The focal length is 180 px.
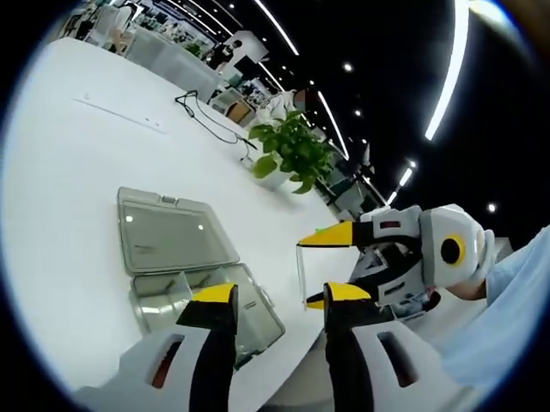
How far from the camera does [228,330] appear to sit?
6.6cm

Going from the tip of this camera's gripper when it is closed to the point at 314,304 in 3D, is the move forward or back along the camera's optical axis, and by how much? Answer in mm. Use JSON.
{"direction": "forward", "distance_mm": 23}

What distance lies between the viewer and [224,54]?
2.668 meters

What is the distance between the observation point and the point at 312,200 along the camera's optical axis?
1355 millimetres

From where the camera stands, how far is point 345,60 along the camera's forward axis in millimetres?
2841

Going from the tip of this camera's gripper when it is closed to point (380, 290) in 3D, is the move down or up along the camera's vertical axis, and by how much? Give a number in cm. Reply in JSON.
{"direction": "down", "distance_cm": 2.0}

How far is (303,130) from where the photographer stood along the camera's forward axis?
63.6cm

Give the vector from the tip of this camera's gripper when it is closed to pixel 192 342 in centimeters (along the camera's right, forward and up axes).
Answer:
(-3.8, -6.5, 0.4)

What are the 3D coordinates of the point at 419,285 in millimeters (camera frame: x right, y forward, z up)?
(144, 131, -83)

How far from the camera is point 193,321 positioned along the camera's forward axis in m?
0.064

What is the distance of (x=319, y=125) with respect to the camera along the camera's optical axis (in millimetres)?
5082

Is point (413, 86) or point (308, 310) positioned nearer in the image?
point (308, 310)

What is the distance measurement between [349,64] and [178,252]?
4458 millimetres

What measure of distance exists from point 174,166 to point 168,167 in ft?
0.082

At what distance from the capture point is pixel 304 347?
0.252 metres

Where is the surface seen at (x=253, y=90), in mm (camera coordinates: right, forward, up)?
(-690, 4140, 3079)

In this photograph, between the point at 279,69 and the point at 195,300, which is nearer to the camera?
the point at 195,300

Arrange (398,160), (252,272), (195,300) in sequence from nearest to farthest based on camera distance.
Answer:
(195,300) → (252,272) → (398,160)

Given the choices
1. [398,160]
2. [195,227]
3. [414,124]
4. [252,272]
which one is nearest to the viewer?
[195,227]

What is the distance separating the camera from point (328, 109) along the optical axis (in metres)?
4.734

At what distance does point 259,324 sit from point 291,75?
580.6 cm

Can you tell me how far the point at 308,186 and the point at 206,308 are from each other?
2.070 feet

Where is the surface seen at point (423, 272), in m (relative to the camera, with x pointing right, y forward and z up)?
(0.147, 0.132, -0.069)

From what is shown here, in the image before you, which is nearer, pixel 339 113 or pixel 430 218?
pixel 430 218

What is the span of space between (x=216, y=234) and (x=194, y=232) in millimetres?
39

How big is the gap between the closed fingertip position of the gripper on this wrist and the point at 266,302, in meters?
0.128

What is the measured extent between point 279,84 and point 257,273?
18.482 feet
